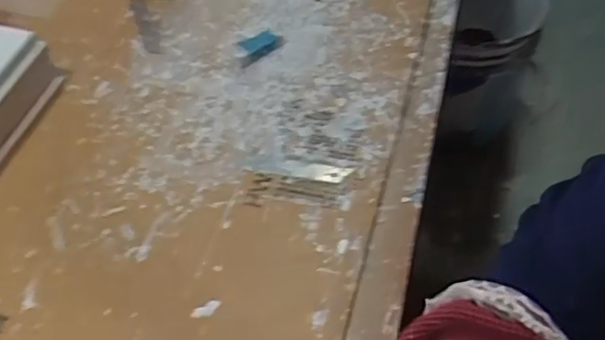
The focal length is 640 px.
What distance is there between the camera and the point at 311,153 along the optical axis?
559 mm

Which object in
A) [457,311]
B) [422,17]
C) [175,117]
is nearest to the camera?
[457,311]

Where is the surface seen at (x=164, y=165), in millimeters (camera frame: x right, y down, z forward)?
(-121, -4, 561)

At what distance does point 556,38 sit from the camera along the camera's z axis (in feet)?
5.231

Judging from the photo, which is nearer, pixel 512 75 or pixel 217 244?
pixel 217 244

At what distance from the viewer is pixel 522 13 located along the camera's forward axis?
4.610ft

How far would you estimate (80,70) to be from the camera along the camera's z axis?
0.642m

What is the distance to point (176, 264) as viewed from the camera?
0.498 meters

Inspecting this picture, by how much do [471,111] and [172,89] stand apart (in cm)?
106.6

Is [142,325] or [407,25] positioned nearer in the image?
[142,325]

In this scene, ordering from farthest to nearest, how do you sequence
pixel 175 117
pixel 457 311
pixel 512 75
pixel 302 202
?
pixel 512 75, pixel 175 117, pixel 302 202, pixel 457 311

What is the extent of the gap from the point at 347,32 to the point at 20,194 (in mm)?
342

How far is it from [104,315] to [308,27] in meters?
0.348

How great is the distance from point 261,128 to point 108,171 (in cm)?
14.0

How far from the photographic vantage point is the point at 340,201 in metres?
0.525

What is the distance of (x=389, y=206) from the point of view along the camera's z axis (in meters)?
0.526

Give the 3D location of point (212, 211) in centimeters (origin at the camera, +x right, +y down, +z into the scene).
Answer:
(-7.4, 3.4, 52.7)

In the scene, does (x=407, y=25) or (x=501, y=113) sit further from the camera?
(x=501, y=113)

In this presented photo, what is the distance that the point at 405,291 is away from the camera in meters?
0.480

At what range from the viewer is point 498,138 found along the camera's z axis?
1631 millimetres

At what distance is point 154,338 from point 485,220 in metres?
1.093

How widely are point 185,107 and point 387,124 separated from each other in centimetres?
18.8

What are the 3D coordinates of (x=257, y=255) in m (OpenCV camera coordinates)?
(-0.035, 0.066, 0.502)
